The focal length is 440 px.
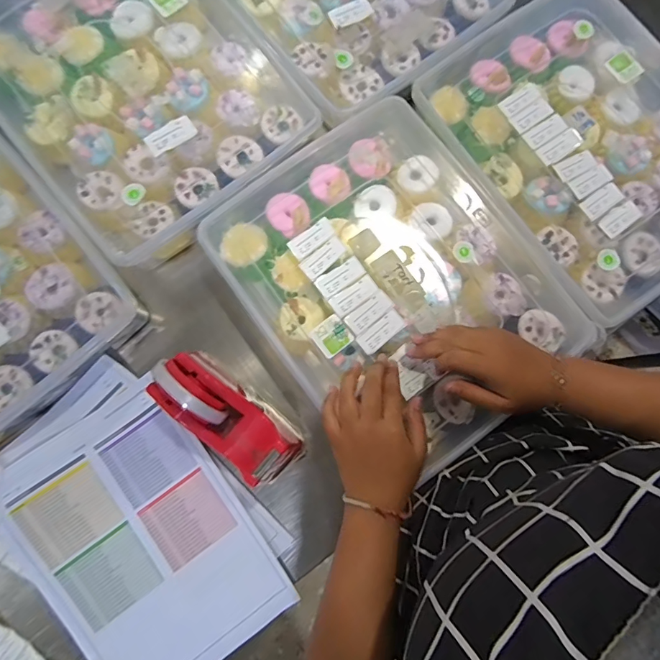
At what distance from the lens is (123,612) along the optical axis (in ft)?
1.63

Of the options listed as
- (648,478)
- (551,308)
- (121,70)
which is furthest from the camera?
(121,70)

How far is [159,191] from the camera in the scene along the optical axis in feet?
1.72

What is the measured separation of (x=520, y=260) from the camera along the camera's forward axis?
472mm

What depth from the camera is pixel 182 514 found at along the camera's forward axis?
51.1cm

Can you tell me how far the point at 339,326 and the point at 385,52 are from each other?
340 mm

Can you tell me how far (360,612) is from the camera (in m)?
0.36

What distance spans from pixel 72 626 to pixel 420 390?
438 millimetres

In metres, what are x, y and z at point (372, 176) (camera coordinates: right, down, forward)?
(0.053, -0.183, 0.519)

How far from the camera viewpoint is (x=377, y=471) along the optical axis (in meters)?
0.40

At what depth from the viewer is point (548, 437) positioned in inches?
16.43

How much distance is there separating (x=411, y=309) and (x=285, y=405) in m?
0.19

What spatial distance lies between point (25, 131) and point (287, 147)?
30.2 cm

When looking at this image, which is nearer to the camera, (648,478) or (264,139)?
(648,478)

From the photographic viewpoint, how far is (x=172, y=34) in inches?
21.09

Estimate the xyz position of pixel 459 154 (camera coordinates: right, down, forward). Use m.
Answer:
(0.148, -0.198, 0.485)

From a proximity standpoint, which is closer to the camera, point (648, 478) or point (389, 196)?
point (648, 478)

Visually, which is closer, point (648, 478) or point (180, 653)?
point (648, 478)

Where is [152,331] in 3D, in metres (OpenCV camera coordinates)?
(-0.207, 0.001, 0.546)

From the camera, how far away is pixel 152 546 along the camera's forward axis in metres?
0.51

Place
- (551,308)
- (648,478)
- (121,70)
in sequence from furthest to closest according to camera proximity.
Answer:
1. (121,70)
2. (551,308)
3. (648,478)

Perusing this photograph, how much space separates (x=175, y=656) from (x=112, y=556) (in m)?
0.12

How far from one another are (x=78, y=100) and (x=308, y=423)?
0.46 metres
